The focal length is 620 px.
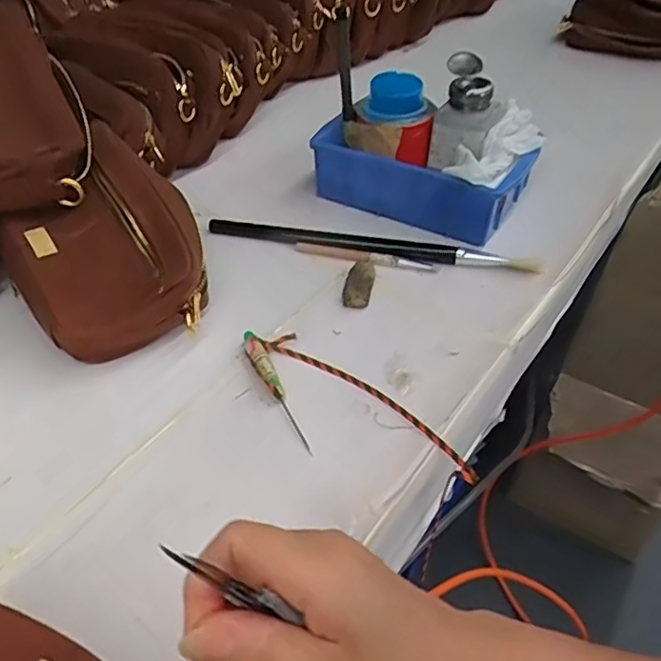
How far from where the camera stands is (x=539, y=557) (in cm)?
118.2

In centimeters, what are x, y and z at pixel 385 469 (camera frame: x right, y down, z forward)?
(3.6, 9.0, 40.5)

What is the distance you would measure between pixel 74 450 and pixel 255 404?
0.12m

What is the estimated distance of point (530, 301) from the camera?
0.54 meters

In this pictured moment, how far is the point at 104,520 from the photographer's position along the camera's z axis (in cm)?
38.3

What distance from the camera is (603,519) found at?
108.3cm

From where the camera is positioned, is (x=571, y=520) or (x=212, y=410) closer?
(x=212, y=410)

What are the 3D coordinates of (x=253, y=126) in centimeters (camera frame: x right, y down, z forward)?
(-9.0, -23.9, 73.0)

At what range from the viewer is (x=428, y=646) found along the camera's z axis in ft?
0.73

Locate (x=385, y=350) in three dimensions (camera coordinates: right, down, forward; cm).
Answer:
(4.1, 1.5, 47.2)

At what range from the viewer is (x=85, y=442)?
1.361 feet

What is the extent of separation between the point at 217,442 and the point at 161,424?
4.3 cm

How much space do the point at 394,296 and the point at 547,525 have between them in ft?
2.64

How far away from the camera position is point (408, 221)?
0.60 metres

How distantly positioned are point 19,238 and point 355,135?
0.33m

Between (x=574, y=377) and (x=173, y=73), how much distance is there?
72.2 centimetres

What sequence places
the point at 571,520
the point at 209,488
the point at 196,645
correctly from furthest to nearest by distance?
the point at 571,520, the point at 209,488, the point at 196,645

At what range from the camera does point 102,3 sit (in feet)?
2.71

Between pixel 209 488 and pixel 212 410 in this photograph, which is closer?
pixel 209 488

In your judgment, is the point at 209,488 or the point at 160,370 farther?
the point at 160,370

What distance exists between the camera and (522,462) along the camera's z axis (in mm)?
1055

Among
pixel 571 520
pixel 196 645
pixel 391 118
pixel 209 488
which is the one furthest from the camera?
pixel 571 520

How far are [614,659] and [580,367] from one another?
0.73 m
